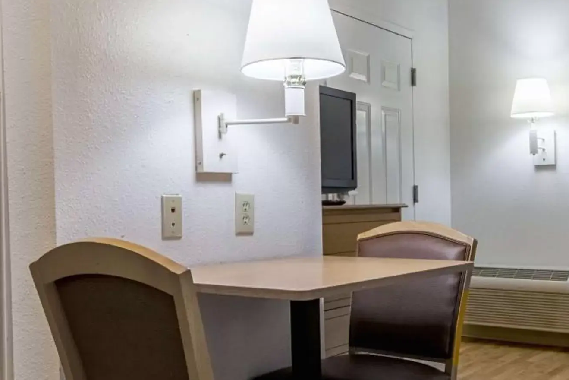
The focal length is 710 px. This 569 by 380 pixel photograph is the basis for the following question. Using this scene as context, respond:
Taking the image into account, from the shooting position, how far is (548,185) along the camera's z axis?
484cm

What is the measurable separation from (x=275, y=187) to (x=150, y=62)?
60 centimetres

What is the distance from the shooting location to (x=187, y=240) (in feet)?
6.68

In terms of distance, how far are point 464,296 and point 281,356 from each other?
623 millimetres

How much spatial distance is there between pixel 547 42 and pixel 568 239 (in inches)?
53.7

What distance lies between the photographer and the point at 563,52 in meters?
4.78

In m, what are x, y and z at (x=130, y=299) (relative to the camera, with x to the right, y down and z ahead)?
(-0.28, 0.20, 1.32)

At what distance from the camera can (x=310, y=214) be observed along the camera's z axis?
249 centimetres

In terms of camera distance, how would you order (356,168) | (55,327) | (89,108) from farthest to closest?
(356,168)
(89,108)
(55,327)

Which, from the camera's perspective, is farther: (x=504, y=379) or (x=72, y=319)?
(x=504, y=379)

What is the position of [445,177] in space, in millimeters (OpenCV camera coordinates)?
(1213, -94, 5276)

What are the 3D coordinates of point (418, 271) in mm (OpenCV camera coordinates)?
(335, 203, 1753)

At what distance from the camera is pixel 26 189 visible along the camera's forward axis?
1.77m

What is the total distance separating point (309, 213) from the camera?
2482 millimetres

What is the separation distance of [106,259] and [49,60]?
24.8 inches

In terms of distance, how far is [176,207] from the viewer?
6.54ft

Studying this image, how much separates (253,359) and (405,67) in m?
3.07

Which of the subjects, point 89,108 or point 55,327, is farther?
point 89,108

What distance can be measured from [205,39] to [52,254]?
3.01 feet

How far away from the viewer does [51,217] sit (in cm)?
172

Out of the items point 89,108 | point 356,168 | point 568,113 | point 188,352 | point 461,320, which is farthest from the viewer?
point 568,113

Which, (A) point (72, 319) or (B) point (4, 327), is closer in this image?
(A) point (72, 319)

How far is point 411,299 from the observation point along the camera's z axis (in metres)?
2.29
